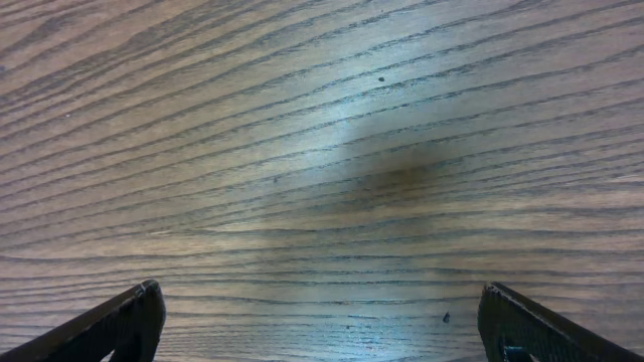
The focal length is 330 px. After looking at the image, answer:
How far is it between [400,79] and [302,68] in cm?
4.4

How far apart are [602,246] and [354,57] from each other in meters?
0.129

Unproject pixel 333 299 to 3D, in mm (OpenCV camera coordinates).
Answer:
(7, 57, 156)

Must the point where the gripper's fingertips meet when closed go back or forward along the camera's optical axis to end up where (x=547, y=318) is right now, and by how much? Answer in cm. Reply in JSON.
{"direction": "back", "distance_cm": 2.5}

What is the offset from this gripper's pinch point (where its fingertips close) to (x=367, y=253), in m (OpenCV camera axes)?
(0.023, -0.001, 0.056)

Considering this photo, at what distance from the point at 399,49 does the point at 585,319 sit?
13.8cm

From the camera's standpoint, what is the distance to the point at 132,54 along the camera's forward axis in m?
0.161

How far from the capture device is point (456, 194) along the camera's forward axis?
0.140 meters

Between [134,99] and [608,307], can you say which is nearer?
[608,307]

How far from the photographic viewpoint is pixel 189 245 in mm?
167

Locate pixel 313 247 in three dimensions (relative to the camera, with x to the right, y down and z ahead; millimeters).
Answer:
(-3, 32, 155)

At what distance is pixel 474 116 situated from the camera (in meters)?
0.135

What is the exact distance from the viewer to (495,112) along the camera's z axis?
13.3cm

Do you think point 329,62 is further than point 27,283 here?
No

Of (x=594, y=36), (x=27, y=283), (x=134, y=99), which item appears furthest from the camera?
(x=27, y=283)

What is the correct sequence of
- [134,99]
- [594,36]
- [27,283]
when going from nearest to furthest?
[594,36] → [134,99] → [27,283]

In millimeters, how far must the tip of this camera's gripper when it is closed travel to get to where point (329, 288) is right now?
64

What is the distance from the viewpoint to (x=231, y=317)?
0.167m

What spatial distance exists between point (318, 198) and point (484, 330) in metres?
0.083

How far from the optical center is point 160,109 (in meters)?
0.161

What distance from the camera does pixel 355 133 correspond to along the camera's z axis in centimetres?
14.5

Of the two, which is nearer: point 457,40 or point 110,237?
point 457,40

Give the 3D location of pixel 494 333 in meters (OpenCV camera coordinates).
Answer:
(0.047, 0.041, 0.087)

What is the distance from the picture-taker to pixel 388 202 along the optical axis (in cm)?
14.6

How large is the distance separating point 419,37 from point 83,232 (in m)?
0.198

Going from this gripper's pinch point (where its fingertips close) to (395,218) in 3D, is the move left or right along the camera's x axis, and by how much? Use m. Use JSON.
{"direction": "right", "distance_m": 0.035}

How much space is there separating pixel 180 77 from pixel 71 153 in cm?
7.6
